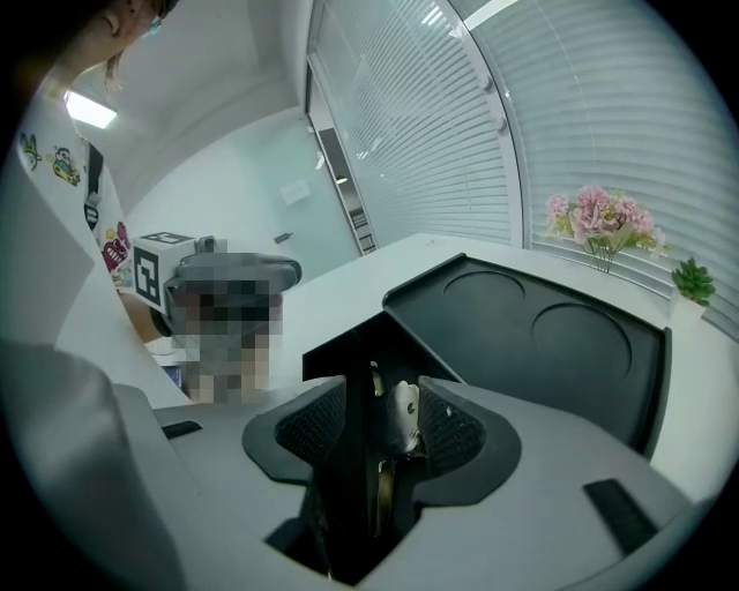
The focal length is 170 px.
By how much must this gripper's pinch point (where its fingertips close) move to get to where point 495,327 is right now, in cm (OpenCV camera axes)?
(10.4, -2.6, 1.6)

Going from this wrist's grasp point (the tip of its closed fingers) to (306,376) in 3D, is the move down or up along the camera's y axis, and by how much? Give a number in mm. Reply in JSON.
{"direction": "down", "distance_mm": 30}

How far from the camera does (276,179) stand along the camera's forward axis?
1.616 m

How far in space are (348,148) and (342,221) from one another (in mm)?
1041

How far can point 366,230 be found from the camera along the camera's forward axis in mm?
2145

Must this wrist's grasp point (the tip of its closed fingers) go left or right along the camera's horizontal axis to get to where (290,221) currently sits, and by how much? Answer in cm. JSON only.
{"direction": "left", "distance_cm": 97.3}

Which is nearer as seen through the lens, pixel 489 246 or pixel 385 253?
pixel 489 246

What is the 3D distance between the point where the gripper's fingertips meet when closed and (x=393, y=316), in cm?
8.0

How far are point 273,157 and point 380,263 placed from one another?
2127mm

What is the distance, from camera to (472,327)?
0.132 m

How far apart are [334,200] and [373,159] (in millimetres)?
1265

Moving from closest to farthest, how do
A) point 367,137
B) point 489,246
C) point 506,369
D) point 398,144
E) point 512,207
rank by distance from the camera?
point 506,369 → point 512,207 → point 489,246 → point 398,144 → point 367,137

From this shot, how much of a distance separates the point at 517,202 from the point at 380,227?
3.008ft

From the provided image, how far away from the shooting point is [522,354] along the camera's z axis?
95 millimetres

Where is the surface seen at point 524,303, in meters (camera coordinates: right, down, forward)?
(0.132, 0.008, 0.126)

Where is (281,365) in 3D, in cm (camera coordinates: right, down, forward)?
(-16.4, 12.5, 27.0)

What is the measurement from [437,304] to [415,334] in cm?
4.3

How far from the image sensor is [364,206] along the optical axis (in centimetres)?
120.8

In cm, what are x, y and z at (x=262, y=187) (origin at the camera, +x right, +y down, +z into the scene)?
(-127.5, -120.7, 159.7)

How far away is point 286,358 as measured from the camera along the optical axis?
0.925 feet

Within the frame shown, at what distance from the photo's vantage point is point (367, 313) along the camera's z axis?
320mm

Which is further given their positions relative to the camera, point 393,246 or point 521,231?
point 393,246

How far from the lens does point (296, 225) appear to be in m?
1.855

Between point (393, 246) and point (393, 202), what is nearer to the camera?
point (393, 246)

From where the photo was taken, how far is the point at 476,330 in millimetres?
129

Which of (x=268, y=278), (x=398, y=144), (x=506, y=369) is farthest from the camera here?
(x=398, y=144)

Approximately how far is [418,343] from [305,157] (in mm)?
2349
